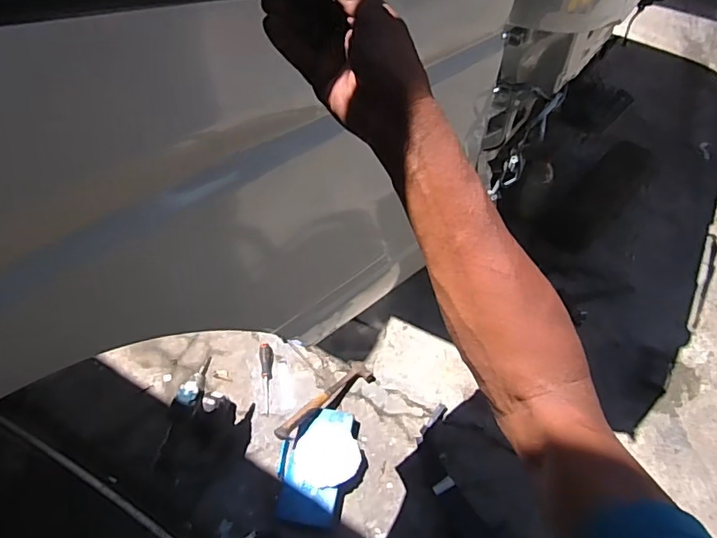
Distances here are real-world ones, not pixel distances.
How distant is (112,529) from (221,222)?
838 millimetres

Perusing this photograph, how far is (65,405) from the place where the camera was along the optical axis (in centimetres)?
149.0

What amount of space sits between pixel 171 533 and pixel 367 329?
75.7cm

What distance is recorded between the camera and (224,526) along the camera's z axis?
1341mm

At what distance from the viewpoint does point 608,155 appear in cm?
170.3

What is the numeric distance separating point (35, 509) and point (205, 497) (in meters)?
0.43

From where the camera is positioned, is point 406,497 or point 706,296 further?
point 706,296

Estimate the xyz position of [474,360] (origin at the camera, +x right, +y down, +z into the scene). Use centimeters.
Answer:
(9.2, 7.3, 39.6)

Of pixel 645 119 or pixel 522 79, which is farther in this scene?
pixel 645 119

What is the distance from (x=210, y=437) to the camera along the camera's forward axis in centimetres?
146.7

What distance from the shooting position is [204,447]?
1.46 meters

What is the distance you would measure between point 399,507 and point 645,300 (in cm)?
102.4

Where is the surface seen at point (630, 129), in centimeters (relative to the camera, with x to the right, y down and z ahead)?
(103.6, -53.1, 186.2)

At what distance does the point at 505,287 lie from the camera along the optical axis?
14.59 inches

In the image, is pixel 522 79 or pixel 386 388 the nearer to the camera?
pixel 522 79

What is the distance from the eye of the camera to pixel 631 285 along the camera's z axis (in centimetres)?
162.4

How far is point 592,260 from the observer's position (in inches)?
65.02

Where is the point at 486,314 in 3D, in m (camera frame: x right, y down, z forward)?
(0.097, 0.034, 0.376)

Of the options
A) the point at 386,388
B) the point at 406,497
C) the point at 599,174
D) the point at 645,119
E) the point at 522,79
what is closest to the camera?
the point at 522,79

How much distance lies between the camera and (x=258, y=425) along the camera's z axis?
1499 mm

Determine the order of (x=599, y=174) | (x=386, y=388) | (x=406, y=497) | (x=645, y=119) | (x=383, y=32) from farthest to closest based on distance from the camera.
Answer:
(x=645, y=119)
(x=599, y=174)
(x=386, y=388)
(x=406, y=497)
(x=383, y=32)

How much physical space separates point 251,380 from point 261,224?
0.48 metres

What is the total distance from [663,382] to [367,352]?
2.962ft
